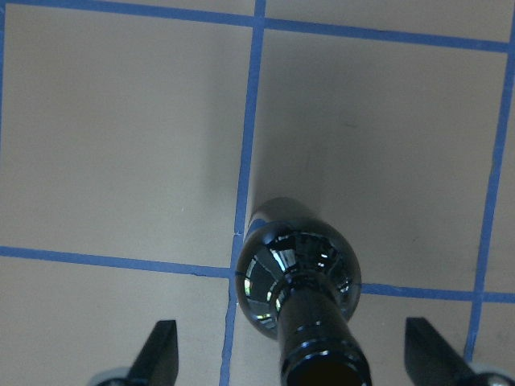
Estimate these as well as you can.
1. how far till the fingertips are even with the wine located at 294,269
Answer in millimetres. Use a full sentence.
The axial distance from the jaws to the wine located at 294,269 is 32 mm.
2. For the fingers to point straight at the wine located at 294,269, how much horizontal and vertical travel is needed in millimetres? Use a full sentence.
Pointing the fingers straight at the wine located at 294,269 calls for a shift of 5 mm right and 16 mm up.
